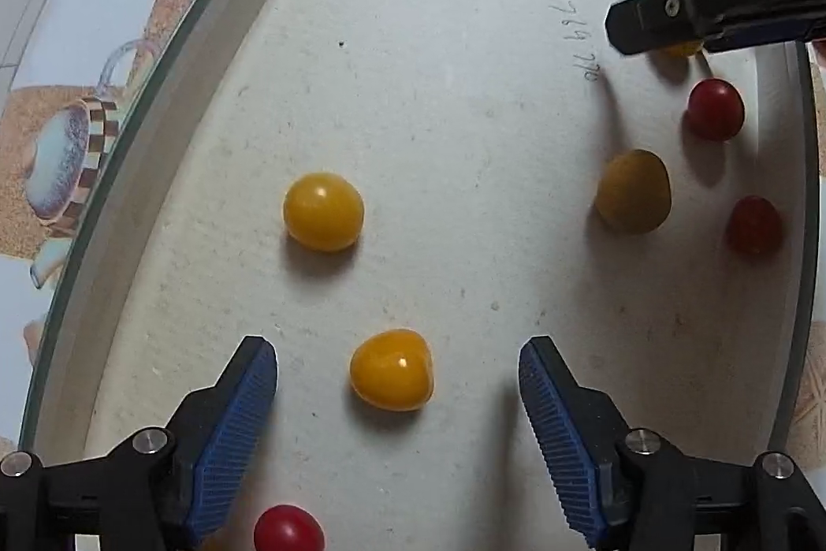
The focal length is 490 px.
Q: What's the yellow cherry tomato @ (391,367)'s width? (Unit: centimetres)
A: Probably around 2.1 cm.
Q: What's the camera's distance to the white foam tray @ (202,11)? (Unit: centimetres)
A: Somewhere near 12.8 cm.
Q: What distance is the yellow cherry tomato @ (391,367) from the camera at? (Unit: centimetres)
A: About 11.7 cm from the camera.
